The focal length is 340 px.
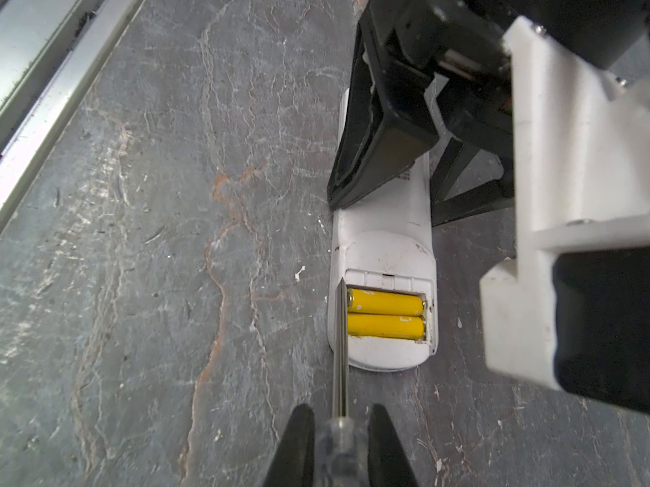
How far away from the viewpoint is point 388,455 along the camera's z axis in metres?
0.07

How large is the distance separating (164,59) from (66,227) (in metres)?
0.09

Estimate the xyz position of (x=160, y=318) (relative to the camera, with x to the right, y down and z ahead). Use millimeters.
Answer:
(-69, 29, 146)

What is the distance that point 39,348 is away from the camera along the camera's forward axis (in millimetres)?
131

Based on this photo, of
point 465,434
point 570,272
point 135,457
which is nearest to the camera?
point 570,272

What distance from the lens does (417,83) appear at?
116 mm

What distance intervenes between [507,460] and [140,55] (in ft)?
0.93

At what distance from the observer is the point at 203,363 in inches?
5.83

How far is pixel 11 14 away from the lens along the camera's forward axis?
15.5 cm

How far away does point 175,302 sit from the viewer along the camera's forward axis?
15.0cm

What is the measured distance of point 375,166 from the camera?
130 millimetres

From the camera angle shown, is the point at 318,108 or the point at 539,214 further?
the point at 318,108

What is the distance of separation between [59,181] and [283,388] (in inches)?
4.97

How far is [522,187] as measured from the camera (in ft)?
0.28

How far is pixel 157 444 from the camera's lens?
0.446ft

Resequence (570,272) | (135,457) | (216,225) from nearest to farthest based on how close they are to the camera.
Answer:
(570,272)
(135,457)
(216,225)

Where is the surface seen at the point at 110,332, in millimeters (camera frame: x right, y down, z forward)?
(-85, 33, 139)

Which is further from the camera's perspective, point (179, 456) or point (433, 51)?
point (179, 456)

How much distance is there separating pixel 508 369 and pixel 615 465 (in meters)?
0.23

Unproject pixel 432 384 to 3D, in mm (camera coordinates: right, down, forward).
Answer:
(60, 73, 185)

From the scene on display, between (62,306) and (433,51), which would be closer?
(433,51)

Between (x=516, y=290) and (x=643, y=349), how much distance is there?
0.03m

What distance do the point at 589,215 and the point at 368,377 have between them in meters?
0.12
